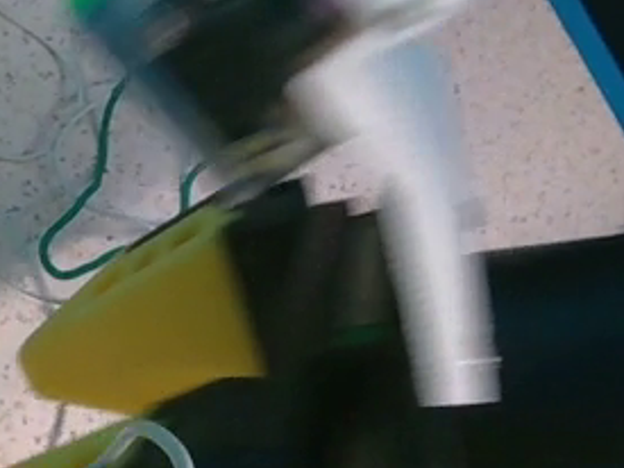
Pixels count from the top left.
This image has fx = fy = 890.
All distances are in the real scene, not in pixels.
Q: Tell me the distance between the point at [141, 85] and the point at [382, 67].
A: About 0.030 m apart.
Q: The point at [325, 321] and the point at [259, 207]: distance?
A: I'd say 0.042 m.
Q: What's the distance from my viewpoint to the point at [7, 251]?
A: Depth: 0.285 m.
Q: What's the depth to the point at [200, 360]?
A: I'd say 0.189 m.
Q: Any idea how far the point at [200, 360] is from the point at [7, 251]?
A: Just about 0.125 m.
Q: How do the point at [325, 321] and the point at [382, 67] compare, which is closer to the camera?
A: The point at [382, 67] is closer.
